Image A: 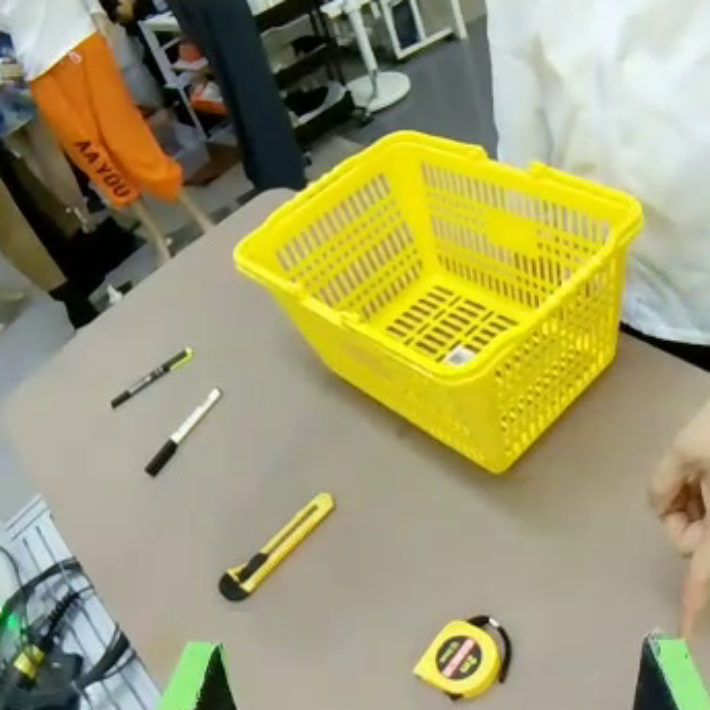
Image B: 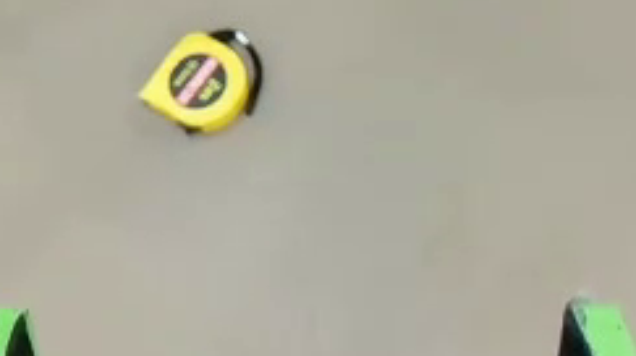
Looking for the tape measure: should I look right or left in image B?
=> Left
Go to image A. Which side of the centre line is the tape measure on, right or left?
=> Right
